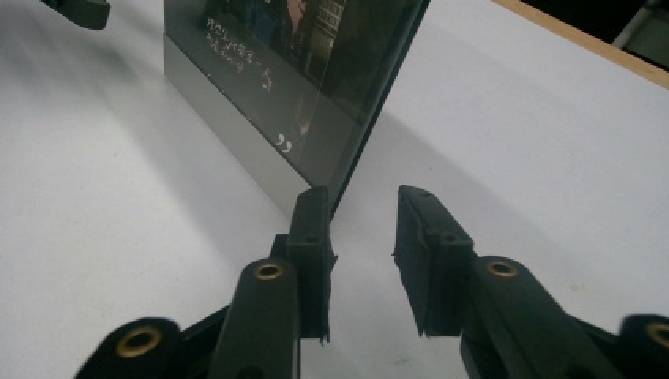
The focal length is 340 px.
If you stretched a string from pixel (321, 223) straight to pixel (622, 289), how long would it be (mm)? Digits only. 177
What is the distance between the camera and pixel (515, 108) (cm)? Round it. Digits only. 25
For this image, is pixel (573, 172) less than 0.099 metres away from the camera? No
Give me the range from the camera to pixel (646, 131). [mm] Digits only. 255
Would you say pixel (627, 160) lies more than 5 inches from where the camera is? Yes
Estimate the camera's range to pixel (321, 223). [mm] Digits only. 81
